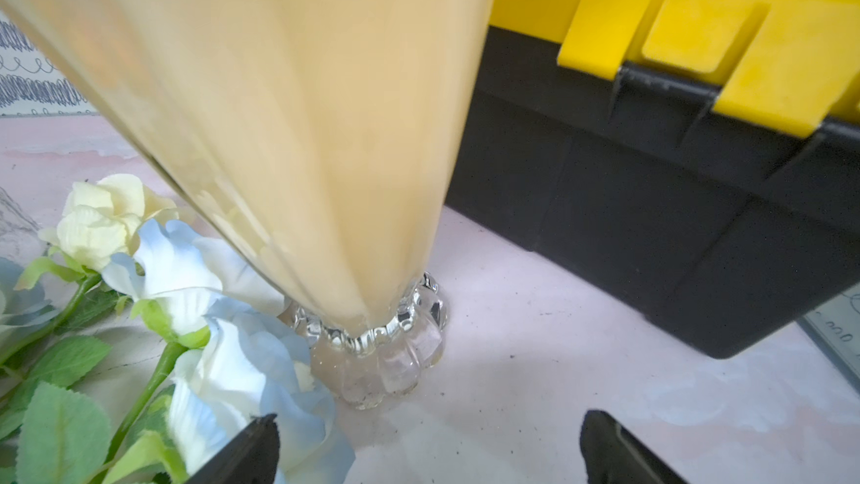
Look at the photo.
Compute the lateral displacement of the pale-blue rose at <245, 379> from the center of the fingertips.
Answer:
6.6 cm left
How far does the arm still need to advance before the fingertips are even with the pale-blue rose at <245, 379>?
Answer:
approx. 2.3 cm
